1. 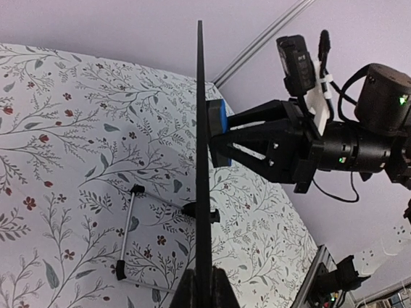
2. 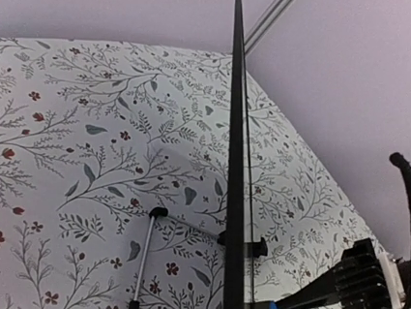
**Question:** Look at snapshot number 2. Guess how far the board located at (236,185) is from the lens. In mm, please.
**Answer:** 119 mm

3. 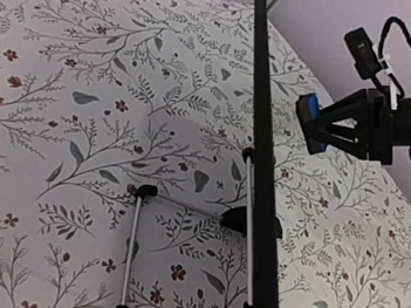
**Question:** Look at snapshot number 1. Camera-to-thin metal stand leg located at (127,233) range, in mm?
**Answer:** 324 mm

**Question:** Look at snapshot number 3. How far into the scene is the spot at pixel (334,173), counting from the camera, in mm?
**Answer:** 616 mm

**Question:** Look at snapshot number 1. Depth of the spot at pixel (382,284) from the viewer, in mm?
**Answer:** 642 mm

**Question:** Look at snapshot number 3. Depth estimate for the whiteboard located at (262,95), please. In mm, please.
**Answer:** 138 mm

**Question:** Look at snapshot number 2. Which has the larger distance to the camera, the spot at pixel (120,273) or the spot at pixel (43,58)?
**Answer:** The spot at pixel (43,58)

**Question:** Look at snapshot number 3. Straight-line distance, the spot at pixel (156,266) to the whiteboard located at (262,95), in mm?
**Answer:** 261 mm

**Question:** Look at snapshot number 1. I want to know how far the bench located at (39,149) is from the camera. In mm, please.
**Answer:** 293 mm

